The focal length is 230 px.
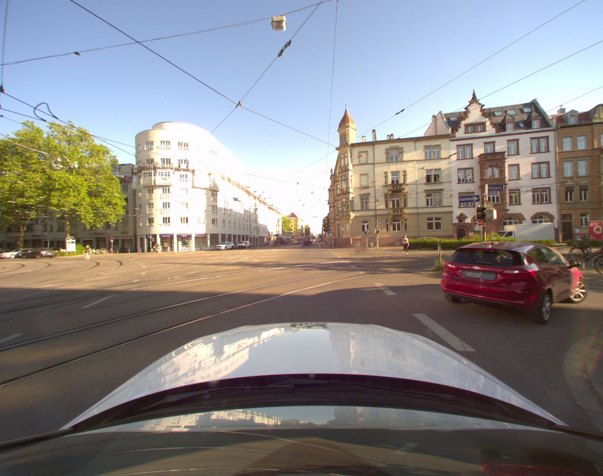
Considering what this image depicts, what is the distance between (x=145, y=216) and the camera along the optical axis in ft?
139

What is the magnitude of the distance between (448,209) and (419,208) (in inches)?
173

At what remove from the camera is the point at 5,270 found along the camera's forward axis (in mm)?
16133

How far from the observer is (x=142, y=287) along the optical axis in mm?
7830

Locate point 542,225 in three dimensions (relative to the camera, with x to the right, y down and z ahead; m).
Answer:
(31.21, -1.48, 29.79)

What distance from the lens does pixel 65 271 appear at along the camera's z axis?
45.7ft

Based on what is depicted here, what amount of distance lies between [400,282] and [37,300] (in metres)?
10.8

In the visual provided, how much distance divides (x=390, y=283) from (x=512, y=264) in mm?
3659

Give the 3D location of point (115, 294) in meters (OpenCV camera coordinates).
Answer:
(-5.84, 1.74, 6.91)

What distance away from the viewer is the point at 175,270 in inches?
498

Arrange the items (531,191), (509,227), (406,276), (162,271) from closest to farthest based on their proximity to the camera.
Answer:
(406,276) < (162,271) < (509,227) < (531,191)

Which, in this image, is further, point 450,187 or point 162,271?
point 450,187

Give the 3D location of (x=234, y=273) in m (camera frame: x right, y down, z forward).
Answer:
(-3.37, 1.71, 10.64)

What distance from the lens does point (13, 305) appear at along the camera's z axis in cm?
588

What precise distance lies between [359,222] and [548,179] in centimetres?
2804

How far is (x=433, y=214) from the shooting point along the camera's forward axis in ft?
120

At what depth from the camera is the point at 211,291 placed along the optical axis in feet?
22.6

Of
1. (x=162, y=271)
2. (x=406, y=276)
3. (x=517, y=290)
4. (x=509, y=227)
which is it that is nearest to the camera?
(x=517, y=290)

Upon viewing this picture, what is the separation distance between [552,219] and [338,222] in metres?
32.5

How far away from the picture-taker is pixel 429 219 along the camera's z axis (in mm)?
41808

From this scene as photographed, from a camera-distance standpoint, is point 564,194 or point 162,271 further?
point 564,194

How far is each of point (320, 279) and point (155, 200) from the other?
147 feet
